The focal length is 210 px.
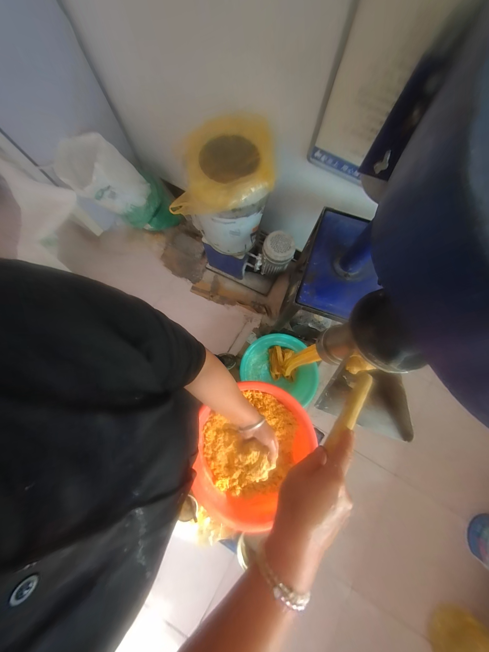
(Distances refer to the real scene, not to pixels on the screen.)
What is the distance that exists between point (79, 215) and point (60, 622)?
1.821 m

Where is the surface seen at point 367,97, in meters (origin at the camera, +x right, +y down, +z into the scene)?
(0.339, -0.627, 0.575)

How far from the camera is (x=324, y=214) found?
84.9cm

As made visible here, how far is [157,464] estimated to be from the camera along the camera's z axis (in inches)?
8.38

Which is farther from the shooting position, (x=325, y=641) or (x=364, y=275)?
(x=325, y=641)

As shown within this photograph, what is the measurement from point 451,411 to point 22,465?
193.1cm

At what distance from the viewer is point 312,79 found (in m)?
0.611

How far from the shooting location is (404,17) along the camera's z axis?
0.435 m

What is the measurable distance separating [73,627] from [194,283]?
1544 millimetres

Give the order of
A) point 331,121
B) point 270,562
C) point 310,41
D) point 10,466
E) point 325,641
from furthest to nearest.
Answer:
point 325,641 → point 331,121 → point 310,41 → point 270,562 → point 10,466

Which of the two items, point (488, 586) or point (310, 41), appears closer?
point (310, 41)

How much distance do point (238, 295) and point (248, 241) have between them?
480 millimetres

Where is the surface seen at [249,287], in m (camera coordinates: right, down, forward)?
(0.035, -0.280, 1.537)

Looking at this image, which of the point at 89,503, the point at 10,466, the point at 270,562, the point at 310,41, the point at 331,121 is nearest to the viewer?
the point at 10,466

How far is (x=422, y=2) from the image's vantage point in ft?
1.387

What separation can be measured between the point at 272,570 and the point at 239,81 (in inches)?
38.76

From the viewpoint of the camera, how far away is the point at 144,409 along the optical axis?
0.203m

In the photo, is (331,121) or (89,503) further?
(331,121)

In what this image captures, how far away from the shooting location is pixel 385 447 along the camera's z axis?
1.454 m

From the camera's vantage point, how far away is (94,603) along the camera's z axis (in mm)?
158

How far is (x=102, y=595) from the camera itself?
0.537ft

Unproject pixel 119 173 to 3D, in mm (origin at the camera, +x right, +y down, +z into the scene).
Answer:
(-621, -756, 1041)

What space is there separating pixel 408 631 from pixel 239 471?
1.562 m
